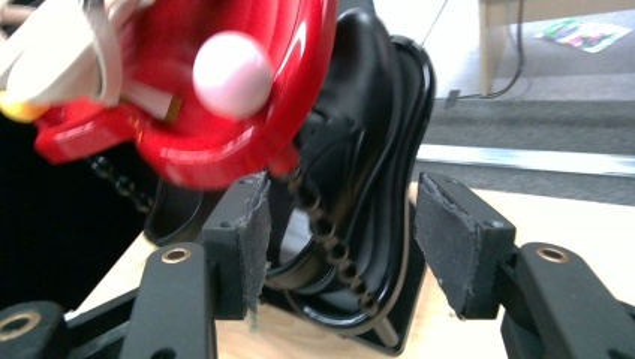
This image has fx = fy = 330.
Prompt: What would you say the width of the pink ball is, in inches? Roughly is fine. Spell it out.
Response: One inch.

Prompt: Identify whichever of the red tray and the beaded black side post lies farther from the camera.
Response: The beaded black side post.

